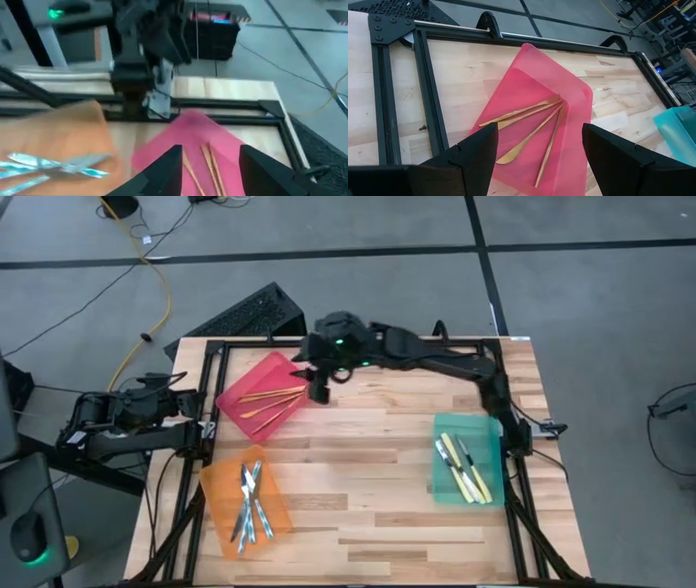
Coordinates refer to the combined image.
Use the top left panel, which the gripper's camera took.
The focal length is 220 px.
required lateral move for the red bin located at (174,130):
Left
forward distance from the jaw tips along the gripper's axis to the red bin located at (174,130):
13.9 in
